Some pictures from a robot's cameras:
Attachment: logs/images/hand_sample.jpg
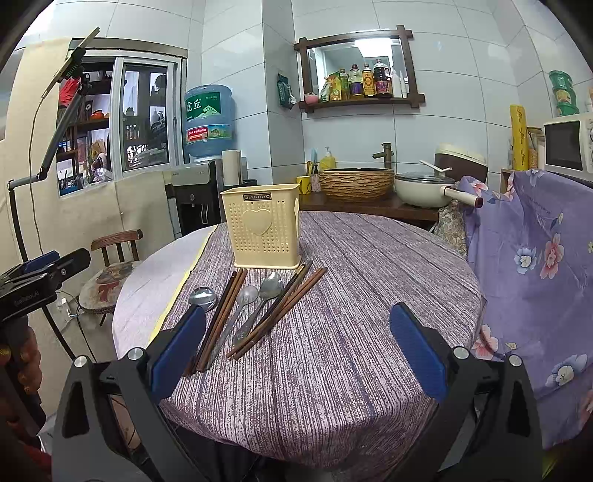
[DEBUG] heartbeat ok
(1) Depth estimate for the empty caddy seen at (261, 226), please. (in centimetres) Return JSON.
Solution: {"value_cm": 41.2}
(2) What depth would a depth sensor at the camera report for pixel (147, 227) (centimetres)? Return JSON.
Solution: {"value_cm": 99.0}
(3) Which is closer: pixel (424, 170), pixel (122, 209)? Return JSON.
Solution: {"value": "pixel (122, 209)"}
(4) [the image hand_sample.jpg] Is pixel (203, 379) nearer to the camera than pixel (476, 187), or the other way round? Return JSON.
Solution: {"value": "pixel (203, 379)"}
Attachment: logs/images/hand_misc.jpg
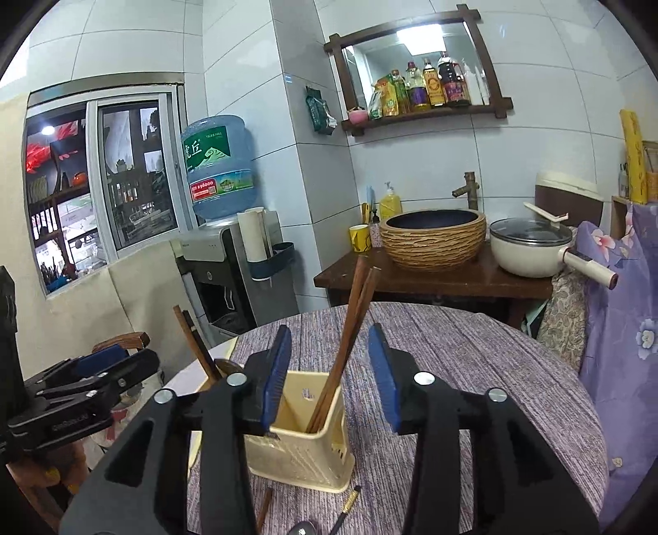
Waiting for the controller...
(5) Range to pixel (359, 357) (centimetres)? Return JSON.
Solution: {"value_cm": 44.7}
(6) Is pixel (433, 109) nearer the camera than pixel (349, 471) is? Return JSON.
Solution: {"value": false}
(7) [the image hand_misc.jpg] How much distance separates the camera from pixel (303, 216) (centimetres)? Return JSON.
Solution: {"value_cm": 90.2}
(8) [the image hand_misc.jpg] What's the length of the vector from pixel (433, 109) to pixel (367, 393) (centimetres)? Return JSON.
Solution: {"value_cm": 96.8}
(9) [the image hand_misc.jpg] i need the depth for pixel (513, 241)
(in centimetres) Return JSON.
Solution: {"value_cm": 52.6}
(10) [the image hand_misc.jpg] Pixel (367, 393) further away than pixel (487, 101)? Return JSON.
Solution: {"value": false}
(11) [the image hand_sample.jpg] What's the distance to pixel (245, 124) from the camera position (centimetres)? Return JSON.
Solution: {"value_cm": 109.2}
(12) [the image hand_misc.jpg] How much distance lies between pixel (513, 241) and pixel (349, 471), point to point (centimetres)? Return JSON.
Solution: {"value_cm": 62.4}
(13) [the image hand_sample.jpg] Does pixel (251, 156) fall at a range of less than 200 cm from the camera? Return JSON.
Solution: {"value": true}
